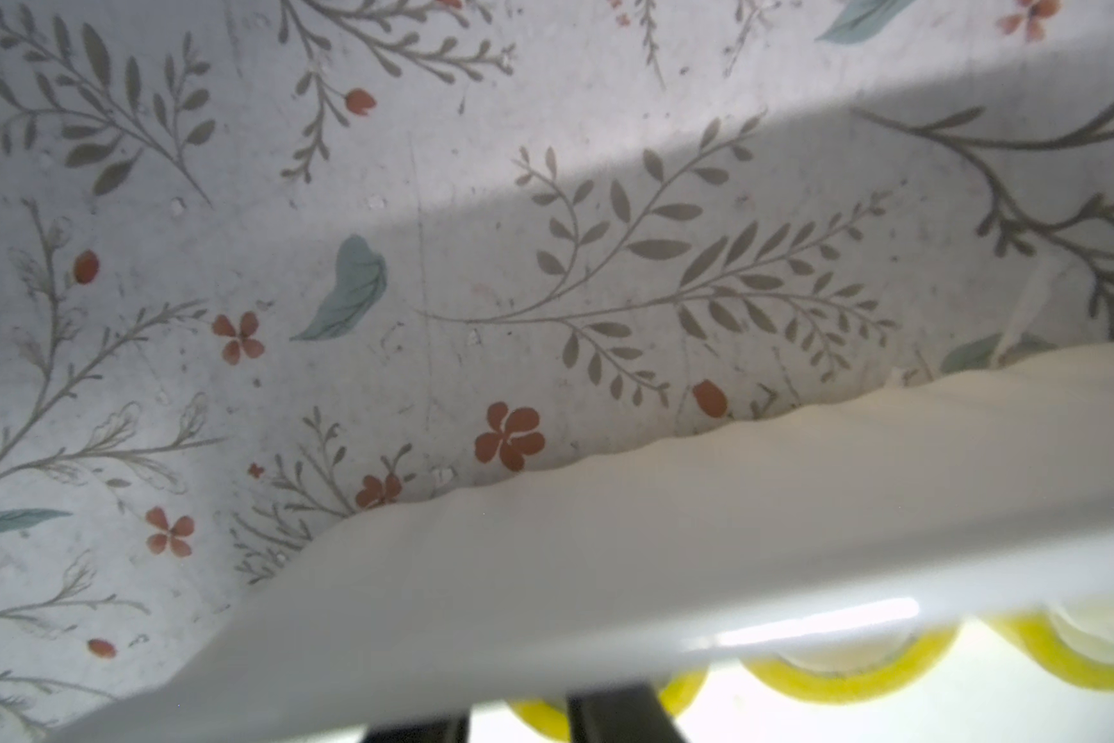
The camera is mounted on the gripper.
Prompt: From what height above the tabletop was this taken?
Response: 9.9 cm.

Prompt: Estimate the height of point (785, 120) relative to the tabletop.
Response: 0.0 cm.

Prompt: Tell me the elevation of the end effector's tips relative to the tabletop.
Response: 1.5 cm.

